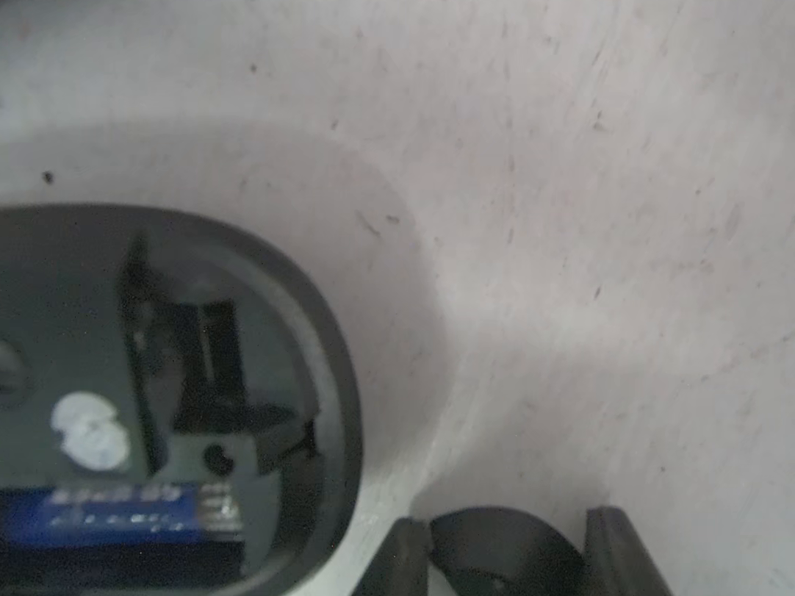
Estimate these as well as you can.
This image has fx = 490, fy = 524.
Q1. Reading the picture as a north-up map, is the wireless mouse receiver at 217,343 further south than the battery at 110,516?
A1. no

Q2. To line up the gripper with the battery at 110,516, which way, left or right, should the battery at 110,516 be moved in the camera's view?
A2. right

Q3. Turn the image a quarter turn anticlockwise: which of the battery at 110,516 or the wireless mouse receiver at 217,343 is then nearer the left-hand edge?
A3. the wireless mouse receiver

